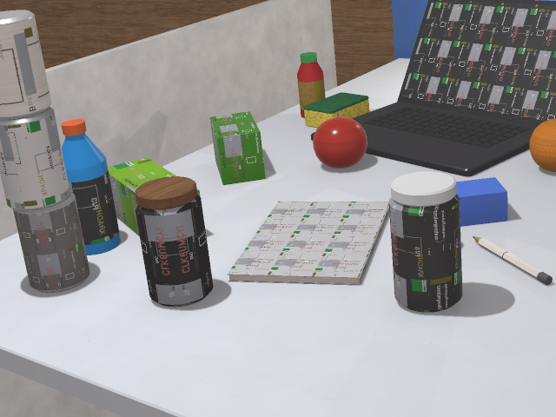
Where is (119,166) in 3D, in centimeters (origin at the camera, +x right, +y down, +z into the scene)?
(-22.8, -6.1, 134.0)

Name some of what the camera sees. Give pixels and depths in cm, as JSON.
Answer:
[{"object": "bottle", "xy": [309, 81], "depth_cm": 168.7}]

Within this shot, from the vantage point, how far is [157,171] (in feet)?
4.265

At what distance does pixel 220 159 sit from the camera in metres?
1.407

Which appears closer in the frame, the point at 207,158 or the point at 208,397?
the point at 208,397

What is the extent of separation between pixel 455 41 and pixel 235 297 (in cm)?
79.7

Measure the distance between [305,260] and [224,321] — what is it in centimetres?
14.9

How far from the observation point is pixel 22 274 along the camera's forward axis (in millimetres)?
1188

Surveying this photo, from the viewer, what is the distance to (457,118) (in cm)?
157.6

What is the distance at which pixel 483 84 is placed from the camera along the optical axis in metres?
1.589

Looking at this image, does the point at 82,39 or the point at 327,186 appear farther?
the point at 82,39

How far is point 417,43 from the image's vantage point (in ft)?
5.618

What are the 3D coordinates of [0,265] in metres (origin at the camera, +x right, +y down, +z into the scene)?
(-0.364, 0.075, 1.221)

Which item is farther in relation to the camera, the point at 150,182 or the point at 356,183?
the point at 356,183

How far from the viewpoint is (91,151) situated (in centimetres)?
119.0

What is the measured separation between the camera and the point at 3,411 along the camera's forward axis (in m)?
1.590

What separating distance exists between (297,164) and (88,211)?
1.308 ft

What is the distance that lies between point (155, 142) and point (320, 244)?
28.23 inches
